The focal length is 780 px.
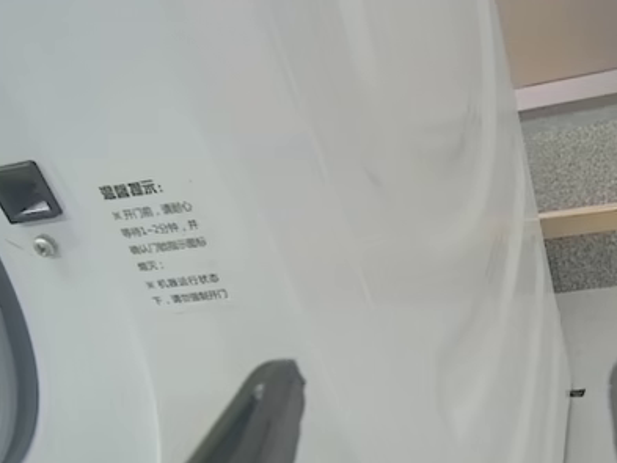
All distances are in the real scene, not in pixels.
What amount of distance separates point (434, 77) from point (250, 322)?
21.8 centimetres

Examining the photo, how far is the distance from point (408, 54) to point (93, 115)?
197mm

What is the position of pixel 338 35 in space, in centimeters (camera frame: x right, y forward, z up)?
(1.3, 32.5, 8.0)

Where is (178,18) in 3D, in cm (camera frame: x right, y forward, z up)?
(-3.7, 23.7, 6.1)

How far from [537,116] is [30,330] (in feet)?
3.099

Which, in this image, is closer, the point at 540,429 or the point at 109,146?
the point at 109,146

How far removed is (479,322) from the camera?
476 millimetres

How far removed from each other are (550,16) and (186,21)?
1.012 metres

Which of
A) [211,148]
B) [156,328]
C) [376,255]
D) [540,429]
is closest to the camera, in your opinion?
[211,148]

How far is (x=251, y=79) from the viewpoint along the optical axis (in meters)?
0.263

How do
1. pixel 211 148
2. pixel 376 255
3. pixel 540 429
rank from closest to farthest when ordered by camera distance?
pixel 211 148, pixel 376 255, pixel 540 429

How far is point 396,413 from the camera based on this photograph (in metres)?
0.340

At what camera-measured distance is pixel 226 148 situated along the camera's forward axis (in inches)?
9.94

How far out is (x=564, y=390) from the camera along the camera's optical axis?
75.8cm

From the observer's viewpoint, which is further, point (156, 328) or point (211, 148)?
point (156, 328)

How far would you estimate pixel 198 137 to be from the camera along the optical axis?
251 millimetres

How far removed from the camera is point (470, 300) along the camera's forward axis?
1.513 feet

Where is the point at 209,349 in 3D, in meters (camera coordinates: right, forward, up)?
(-0.035, 0.293, -0.043)

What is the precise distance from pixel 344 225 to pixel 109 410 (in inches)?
5.43

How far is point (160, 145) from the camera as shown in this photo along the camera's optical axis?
256mm

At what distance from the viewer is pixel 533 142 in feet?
3.637

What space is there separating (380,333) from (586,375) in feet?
1.830
